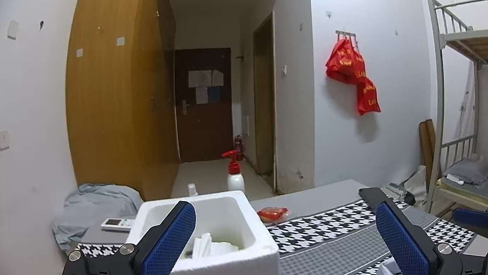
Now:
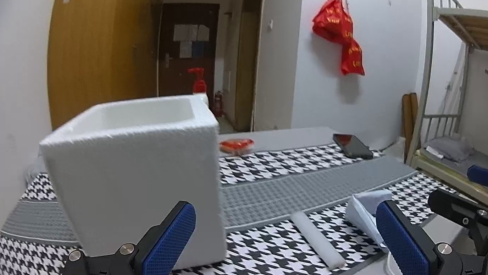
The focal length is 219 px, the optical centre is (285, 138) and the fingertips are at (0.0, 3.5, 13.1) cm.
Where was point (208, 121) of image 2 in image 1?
[269, 246]
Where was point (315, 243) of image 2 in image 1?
out of view
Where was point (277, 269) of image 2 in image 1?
out of view
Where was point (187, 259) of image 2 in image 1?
out of view
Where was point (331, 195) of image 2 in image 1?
[363, 258]
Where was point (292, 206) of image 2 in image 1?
[330, 273]
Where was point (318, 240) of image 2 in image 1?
out of view
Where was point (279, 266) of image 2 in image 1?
out of view
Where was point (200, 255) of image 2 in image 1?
out of view
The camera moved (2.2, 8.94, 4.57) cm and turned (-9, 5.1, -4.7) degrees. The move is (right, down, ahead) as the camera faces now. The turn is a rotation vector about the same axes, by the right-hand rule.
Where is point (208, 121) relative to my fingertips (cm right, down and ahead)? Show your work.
In image 1: (269, 246)
Lens distortion: too large to triangulate
Depth by eye ≈ 17.0 cm
Right of the camera ≈ -6.3 cm
Down from the camera ≈ -1.4 cm
Offset = (right, down, depth) − fingertips = (-6.3, -1.4, 17.0) − (0.0, 3.5, 13.1) = (-6.3, -4.9, 3.9) cm
Would the fingertips close on that exact spot? no
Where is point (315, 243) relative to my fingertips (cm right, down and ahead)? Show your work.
In image 1: out of view, so can't triangulate
Depth by eye ≈ 25.3 cm
Right of the camera ≈ 3.9 cm
Down from the camera ≈ 13.2 cm
Offset = (right, down, depth) − fingertips = (3.9, 13.2, 25.3) − (0.0, 3.5, 13.1) = (3.9, 9.7, 12.2) cm
Would the fingertips close on that exact spot? no
